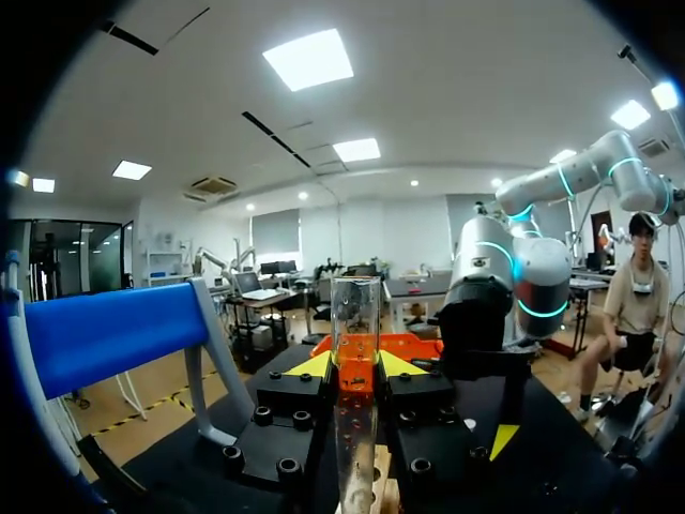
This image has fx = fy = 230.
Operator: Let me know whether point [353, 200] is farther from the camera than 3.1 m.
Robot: Yep
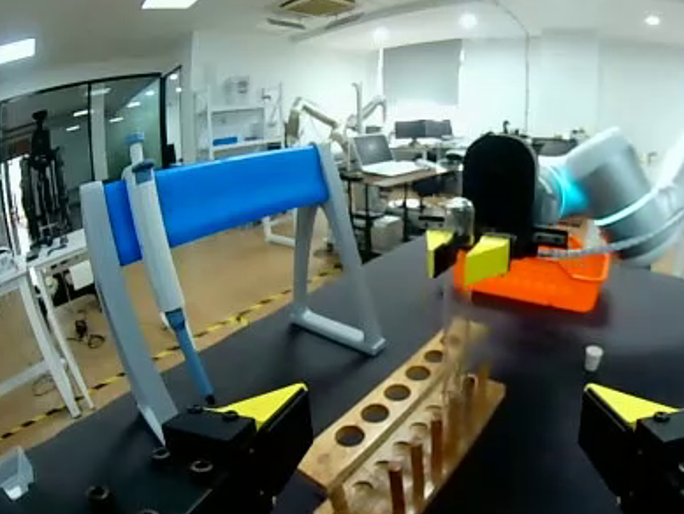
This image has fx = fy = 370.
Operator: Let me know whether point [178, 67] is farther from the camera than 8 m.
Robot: Nope
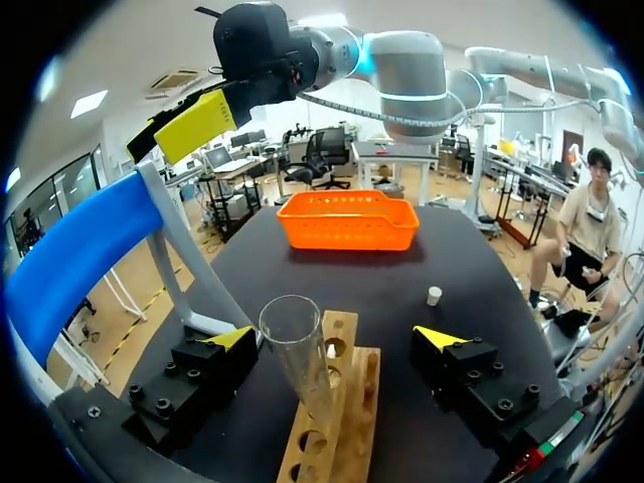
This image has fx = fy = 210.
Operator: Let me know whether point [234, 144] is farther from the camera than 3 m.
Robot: Yep
